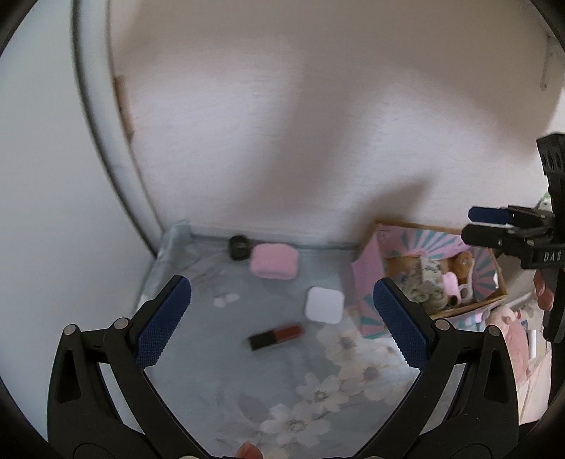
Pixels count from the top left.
**Question:** Quick check: width of the pink cloth located at (271, 260), in cm? Just the number.
**Answer:** 8.5

**Question:** need distance the pink cloth located at (271, 260) to the brown plush toy located at (462, 263)
I need it in cm. Just the number.
**Answer:** 45.9

